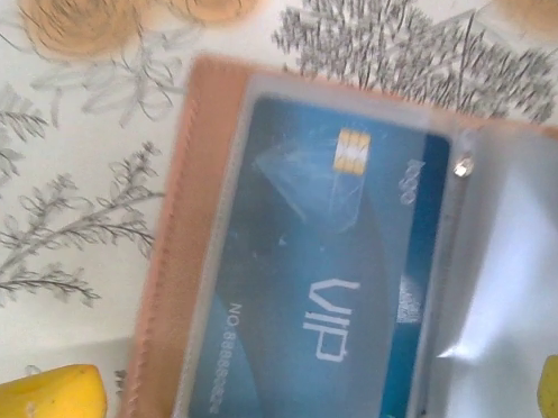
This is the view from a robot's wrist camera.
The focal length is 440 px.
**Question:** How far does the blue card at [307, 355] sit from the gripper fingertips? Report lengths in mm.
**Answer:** 25 millimeters

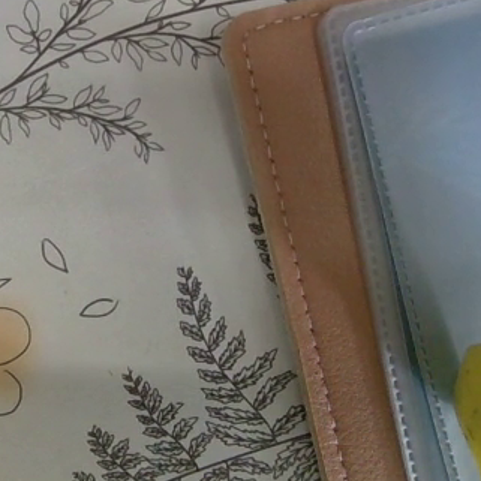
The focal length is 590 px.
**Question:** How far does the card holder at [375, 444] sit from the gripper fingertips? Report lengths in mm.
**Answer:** 39 millimeters

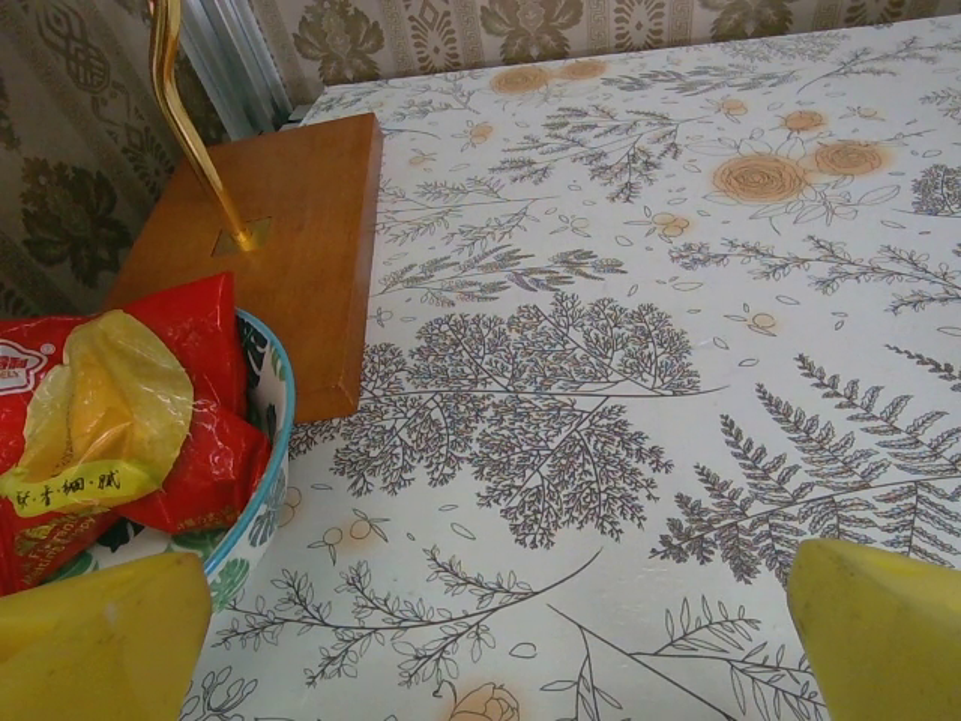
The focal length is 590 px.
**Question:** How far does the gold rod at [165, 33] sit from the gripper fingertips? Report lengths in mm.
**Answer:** 238 millimeters

